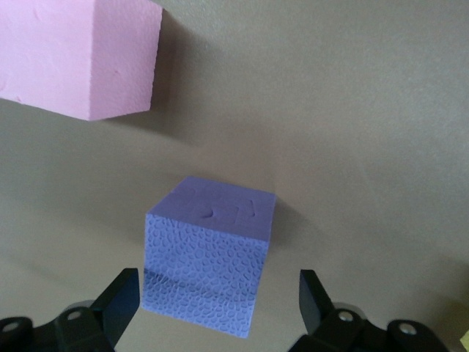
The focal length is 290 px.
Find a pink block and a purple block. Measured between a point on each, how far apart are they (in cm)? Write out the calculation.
Pink block: at (77, 58), depth ~ 11.8 cm
Purple block: at (207, 232), depth ~ 13.2 cm
Difference across the image ~ 9.2 cm
Depth difference = 13.2 - 11.8 = 1.4 cm
Straight-line distance = sqrt(difference across the image**2 + depth difference**2) = sqrt(9.2**2 + 1.4**2) = 9.3 cm
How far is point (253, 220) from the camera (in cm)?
14.6
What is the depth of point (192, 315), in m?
0.15
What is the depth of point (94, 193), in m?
0.21
